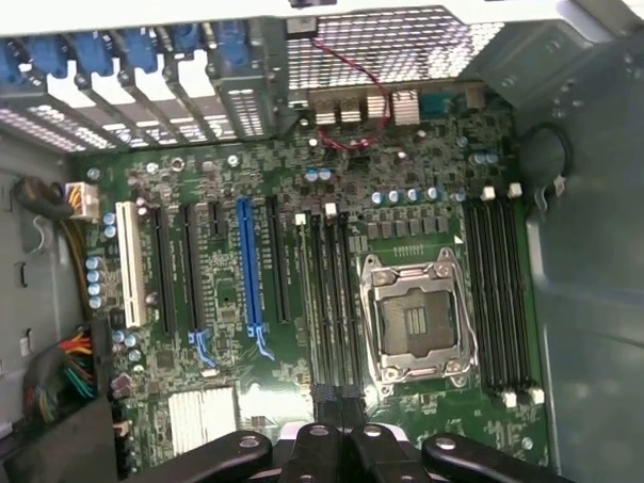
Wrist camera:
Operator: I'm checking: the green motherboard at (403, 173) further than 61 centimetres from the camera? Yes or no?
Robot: no
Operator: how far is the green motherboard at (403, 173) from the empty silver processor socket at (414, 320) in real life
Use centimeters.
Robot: around 11.0 centimetres
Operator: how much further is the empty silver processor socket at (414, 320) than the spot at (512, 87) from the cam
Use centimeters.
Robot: around 5.3 centimetres
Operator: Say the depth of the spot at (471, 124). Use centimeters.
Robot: around 32.2 centimetres
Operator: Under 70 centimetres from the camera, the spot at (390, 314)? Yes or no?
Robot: yes
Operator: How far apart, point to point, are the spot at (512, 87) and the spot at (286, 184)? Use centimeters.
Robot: around 16.1 centimetres
